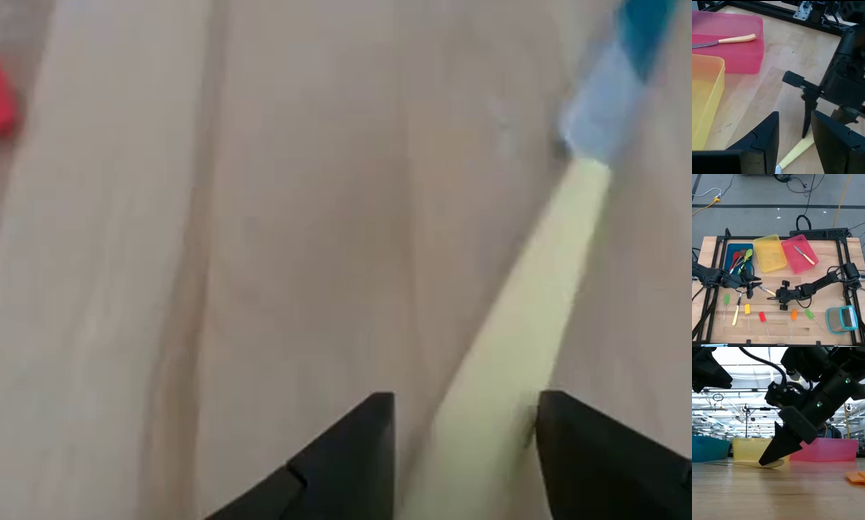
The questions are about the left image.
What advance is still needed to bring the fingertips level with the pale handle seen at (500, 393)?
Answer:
Roughly 10mm.
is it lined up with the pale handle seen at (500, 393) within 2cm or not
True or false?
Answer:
True.
